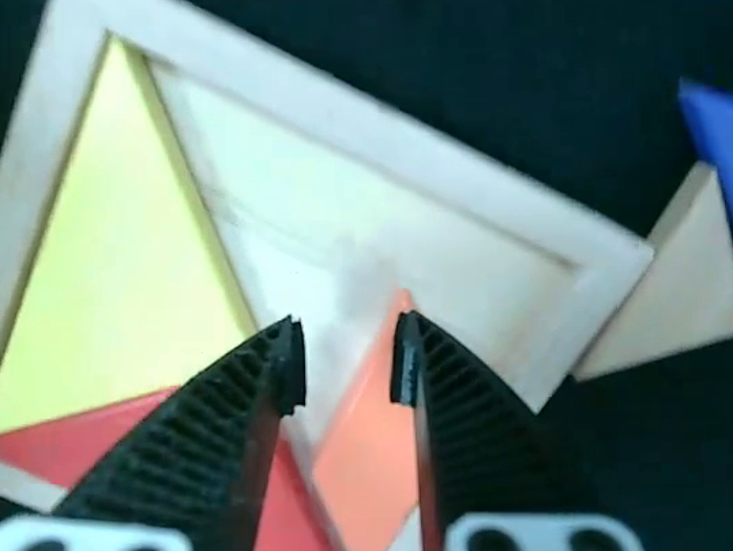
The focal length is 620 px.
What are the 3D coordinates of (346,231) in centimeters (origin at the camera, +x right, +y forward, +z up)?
(-0.4, 12.6, 0.9)

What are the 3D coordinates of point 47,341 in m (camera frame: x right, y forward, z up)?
(-0.070, 0.134, -0.014)

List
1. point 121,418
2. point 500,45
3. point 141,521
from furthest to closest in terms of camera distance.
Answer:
1. point 121,418
2. point 500,45
3. point 141,521

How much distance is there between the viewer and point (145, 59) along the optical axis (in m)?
0.115

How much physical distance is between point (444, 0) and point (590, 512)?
8.6 cm

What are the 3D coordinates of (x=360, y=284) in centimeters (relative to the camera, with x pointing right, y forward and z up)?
(-0.1, 13.0, -0.2)

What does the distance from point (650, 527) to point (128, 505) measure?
12.6 centimetres

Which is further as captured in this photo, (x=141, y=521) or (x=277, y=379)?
(x=277, y=379)

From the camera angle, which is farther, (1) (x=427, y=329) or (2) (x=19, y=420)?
(2) (x=19, y=420)

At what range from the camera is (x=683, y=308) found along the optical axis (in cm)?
12.6

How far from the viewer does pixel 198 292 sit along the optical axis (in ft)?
0.423

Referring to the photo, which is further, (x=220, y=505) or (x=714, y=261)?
(x=714, y=261)

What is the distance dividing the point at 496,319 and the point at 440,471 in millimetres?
47

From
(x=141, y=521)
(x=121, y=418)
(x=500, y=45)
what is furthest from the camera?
(x=121, y=418)

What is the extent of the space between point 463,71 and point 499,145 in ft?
0.051

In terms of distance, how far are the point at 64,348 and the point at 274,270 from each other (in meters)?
0.050

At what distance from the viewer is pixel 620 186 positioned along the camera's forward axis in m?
0.123

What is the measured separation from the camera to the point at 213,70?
0.369 ft

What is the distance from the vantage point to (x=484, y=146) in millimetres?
120

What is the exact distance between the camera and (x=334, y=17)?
0.112 m

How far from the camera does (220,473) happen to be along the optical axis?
90 millimetres

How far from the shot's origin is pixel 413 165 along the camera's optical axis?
0.118 m

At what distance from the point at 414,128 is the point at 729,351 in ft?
0.274
